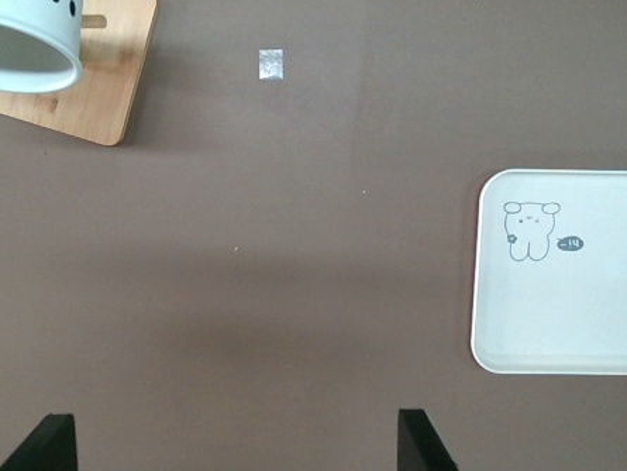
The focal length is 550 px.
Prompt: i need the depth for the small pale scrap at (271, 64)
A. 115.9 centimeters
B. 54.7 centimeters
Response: B. 54.7 centimeters

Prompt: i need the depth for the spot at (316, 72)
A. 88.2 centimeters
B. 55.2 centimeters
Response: B. 55.2 centimeters

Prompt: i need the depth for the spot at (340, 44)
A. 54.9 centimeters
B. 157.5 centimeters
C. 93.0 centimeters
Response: A. 54.9 centimeters

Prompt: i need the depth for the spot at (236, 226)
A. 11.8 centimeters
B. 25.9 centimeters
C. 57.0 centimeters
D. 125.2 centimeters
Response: C. 57.0 centimeters

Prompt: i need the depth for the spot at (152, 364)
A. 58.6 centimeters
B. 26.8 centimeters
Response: A. 58.6 centimeters

